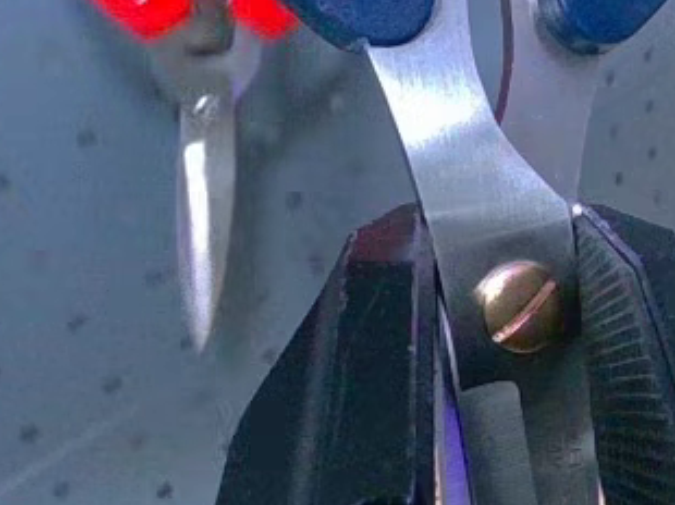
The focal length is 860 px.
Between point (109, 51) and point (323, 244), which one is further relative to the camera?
point (323, 244)

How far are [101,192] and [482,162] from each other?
177 mm

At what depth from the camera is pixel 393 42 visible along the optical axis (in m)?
0.086

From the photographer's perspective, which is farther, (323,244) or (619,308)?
(323,244)

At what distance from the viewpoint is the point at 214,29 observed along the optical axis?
0.211 m

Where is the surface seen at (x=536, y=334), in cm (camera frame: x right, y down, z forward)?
(2.1, 0.9, 9.2)

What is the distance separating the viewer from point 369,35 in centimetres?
8.5

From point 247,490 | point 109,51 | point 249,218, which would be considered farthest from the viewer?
point 249,218

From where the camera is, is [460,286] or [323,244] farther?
[323,244]

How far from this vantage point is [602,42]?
92 mm

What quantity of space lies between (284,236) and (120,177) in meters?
0.061

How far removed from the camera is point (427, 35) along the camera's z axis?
3.47 inches

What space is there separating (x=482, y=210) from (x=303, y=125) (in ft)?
0.610

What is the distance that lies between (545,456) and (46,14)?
176 mm

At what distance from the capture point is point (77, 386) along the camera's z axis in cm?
27.5

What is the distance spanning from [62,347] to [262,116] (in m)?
0.090

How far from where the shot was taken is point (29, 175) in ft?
0.769

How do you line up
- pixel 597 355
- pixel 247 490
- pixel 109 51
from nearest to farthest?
1. pixel 247 490
2. pixel 597 355
3. pixel 109 51

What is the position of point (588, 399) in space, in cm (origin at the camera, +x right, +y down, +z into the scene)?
(2.8, 1.6, 9.4)

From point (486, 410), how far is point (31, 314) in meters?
0.191

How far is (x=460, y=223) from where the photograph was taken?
0.089 metres

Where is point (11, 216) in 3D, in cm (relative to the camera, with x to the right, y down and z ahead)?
(-8.7, -1.0, 23.8)

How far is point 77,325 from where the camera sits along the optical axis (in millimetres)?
264
